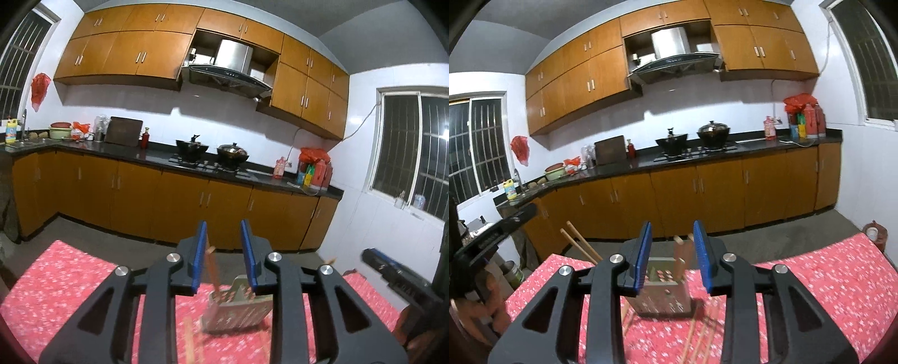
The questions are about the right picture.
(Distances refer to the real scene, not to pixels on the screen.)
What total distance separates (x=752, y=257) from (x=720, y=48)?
1804 millimetres

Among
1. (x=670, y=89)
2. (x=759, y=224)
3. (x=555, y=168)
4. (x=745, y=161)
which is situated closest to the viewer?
(x=745, y=161)

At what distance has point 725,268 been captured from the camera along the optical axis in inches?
2.86

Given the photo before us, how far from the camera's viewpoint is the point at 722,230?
1486 mm

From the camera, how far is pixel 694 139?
5.921 feet

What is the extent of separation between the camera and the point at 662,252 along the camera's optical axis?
145.0cm

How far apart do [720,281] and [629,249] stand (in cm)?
5.2

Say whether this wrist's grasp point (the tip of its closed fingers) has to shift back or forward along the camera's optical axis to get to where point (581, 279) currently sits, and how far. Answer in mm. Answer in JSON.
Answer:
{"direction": "back", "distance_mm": 64}

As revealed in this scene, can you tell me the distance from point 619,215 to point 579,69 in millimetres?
1614

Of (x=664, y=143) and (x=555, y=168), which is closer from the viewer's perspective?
(x=664, y=143)

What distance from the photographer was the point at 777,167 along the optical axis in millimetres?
1238

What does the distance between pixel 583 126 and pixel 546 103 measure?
614 millimetres

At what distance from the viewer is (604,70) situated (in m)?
1.348

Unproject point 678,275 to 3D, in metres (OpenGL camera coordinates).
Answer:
(0.008, -0.139, -0.230)

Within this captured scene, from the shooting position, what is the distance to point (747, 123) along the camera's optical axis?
1.672 meters

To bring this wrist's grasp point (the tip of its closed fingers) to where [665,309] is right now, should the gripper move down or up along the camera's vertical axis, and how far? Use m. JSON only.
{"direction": "down", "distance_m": 0.227}

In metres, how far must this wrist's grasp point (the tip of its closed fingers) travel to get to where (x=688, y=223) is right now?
1.422

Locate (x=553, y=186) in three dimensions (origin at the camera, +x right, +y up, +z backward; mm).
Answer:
(-1307, -44, -1567)

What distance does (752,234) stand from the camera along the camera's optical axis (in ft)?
4.616

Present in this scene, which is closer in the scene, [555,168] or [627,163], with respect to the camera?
[627,163]

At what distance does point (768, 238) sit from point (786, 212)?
0.320 meters

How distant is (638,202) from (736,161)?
896mm

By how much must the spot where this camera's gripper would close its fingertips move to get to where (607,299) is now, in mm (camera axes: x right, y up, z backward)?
(-26, -8, 78)

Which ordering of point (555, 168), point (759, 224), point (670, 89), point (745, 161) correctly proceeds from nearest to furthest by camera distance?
point (745, 161)
point (759, 224)
point (670, 89)
point (555, 168)

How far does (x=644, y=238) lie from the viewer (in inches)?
3.82

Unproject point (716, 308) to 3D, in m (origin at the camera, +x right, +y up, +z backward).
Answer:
(0.095, -0.278, -0.298)

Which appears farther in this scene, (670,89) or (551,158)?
(551,158)
